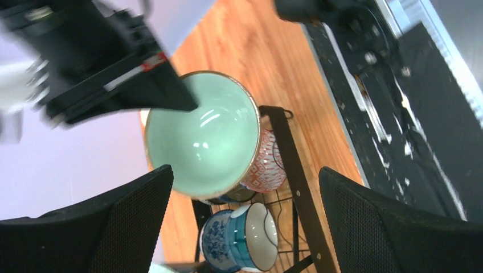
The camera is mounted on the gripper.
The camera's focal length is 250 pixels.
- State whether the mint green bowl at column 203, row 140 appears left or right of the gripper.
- Left
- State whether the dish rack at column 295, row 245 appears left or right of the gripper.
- Right
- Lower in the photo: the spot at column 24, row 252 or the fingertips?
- The spot at column 24, row 252
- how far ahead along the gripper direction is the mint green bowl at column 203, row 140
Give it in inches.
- Approx. 3.3 inches
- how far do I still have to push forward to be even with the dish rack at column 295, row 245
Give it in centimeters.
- Approx. 5.5 centimeters
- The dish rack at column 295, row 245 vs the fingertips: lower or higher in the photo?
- Lower
